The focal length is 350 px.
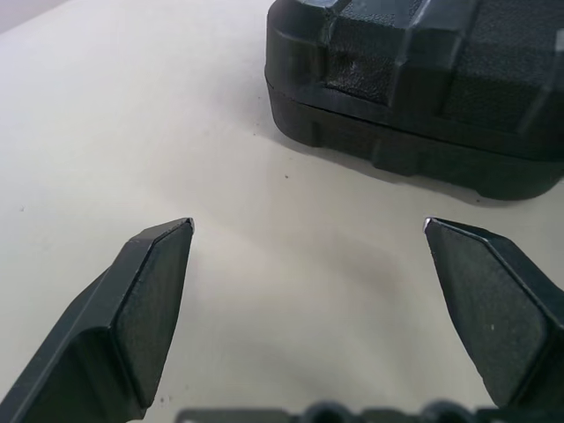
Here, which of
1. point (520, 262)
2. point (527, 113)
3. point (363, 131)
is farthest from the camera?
point (363, 131)

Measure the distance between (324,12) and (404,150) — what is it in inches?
2.30

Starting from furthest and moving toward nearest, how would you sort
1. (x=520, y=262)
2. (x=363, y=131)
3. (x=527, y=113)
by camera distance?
1. (x=363, y=131)
2. (x=527, y=113)
3. (x=520, y=262)

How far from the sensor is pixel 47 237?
132 mm

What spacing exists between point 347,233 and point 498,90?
6.6 centimetres

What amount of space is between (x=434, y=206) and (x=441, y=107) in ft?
0.12

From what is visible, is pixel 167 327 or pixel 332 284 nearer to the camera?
pixel 167 327

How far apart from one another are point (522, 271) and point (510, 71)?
69mm

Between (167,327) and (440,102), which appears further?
(440,102)

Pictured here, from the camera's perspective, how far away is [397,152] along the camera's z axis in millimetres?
136

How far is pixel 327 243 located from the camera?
0.410ft

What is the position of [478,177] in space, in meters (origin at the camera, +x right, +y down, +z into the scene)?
(0.074, -0.013, 0.129)

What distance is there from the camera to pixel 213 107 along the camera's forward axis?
177 mm

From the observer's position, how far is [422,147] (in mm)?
129

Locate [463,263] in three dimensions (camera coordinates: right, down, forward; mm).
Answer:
(43, 12, 82)

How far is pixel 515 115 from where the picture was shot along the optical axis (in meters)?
0.11

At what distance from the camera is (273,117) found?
0.16m

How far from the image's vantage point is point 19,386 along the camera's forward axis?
5.3cm

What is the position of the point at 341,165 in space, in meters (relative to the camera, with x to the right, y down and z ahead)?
(0.026, -0.021, 0.152)

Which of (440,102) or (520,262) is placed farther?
(440,102)

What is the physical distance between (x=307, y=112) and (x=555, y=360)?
0.367ft

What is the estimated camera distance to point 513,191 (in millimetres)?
130

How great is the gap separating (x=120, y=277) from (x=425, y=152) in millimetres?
112
